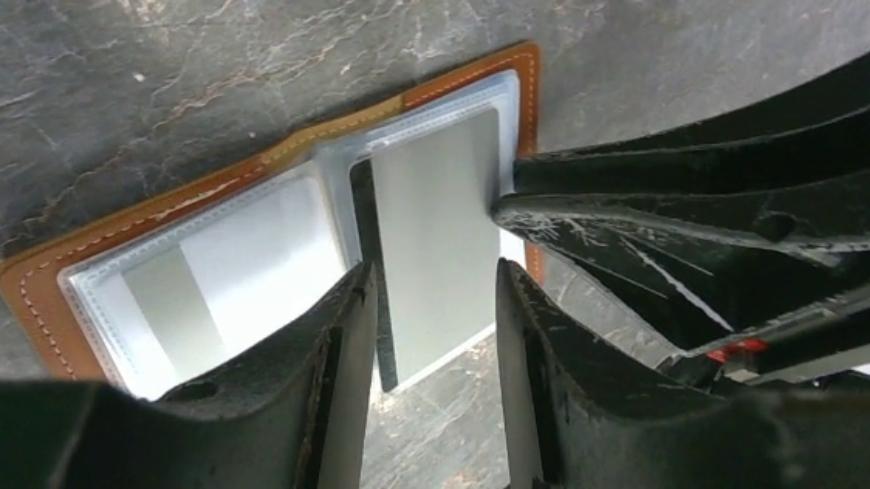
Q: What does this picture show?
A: An open brown card holder with clear pockets lies on a grey, marbled surface, with black gripper parts reaching in around it.
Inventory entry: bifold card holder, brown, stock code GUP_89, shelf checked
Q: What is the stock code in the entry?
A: The stock code is GUP_89.
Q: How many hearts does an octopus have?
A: An octopus has three hearts.
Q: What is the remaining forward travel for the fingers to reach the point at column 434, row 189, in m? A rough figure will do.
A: 0.04 m
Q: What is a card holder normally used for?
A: Storing and carrying cards
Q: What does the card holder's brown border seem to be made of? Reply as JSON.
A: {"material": "leather or imitation leather"}
